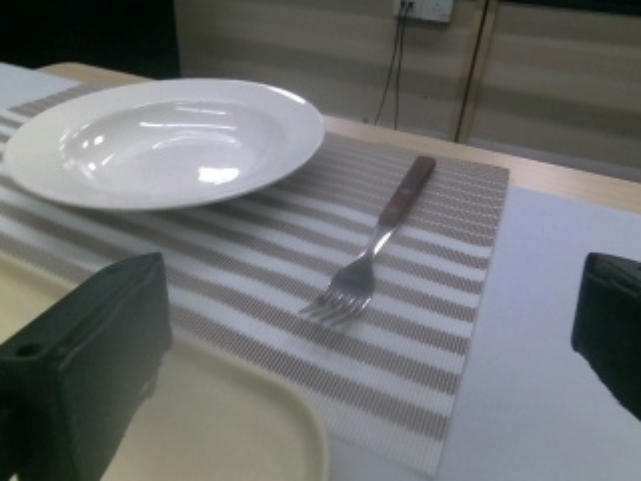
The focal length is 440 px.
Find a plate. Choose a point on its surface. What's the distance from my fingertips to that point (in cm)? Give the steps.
Where the fingertips would meet: pixel (366, 265), depth ~ 11.2 cm
Plate: pixel (163, 141), depth ~ 35.1 cm
Ahead = object depth - fingertip depth = 35.1 - 11.2 = 23.9 cm
Right of the fingertips ~ -14.5 cm
Down from the fingertips ~ -8.6 cm
Distance = sqrt(ahead**2 + right**2 + down**2) = sqrt(23.9**2 + (-14.5)**2 + (-8.6)**2) = 29.2 cm
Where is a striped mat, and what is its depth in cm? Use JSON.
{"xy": [429, 331], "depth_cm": 21.2}
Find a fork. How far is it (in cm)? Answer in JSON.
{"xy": [369, 249], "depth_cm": 26.0}
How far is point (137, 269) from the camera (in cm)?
8.0
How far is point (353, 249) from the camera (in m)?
0.260
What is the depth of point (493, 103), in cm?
133.8
